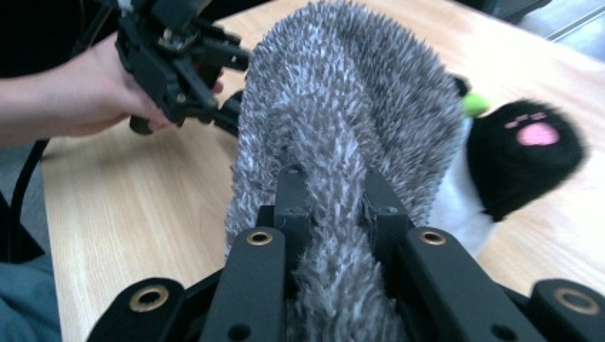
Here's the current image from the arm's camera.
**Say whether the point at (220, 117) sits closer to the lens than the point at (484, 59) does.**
Yep.

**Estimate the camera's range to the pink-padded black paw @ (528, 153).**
It's about 14.3 cm away.

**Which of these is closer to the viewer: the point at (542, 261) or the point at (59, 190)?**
The point at (542, 261) is nearer the lens.

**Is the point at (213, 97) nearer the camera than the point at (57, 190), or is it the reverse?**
The point at (213, 97) is the nearer one.

